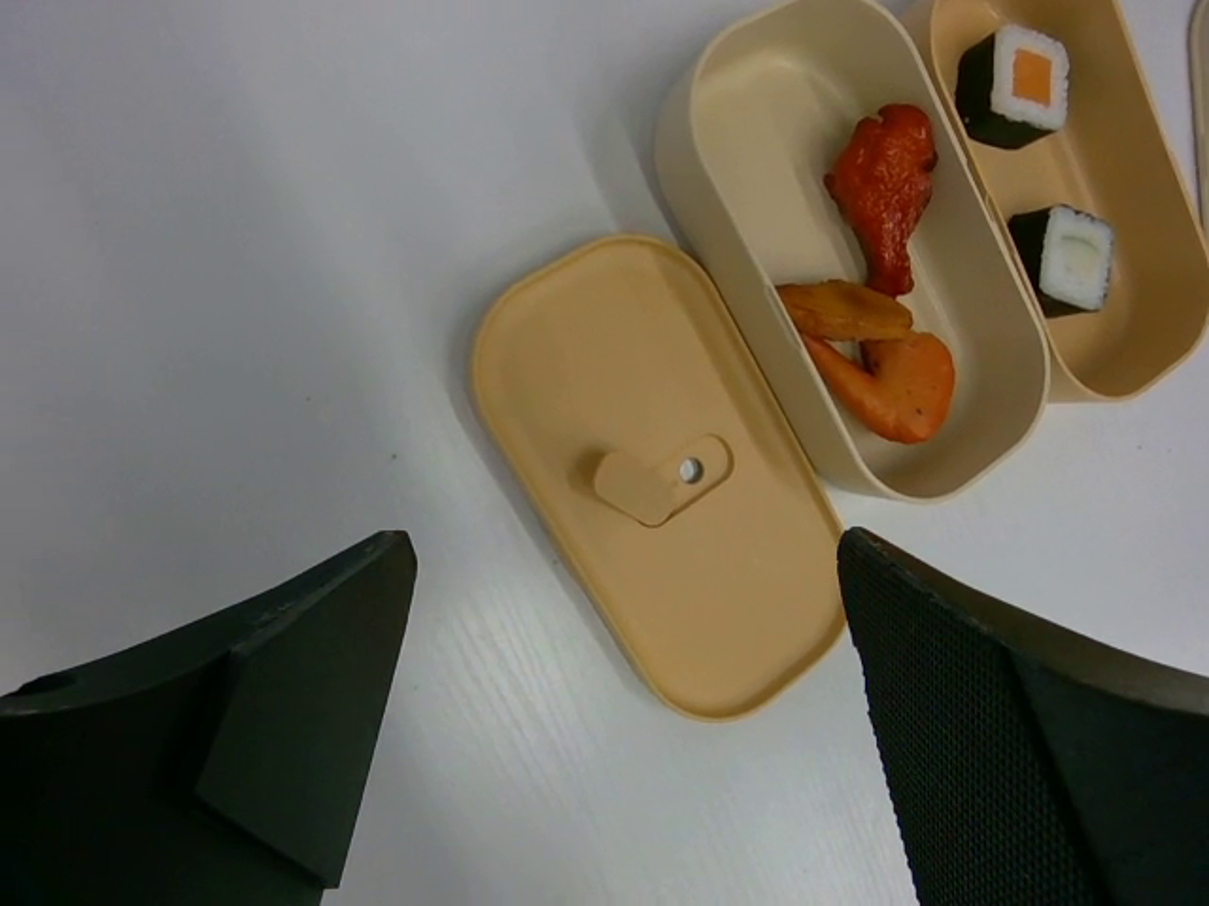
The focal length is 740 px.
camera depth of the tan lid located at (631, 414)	27.6 centimetres.
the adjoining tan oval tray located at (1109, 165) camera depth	33.2 centimetres.
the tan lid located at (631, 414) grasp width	10.1 centimetres.
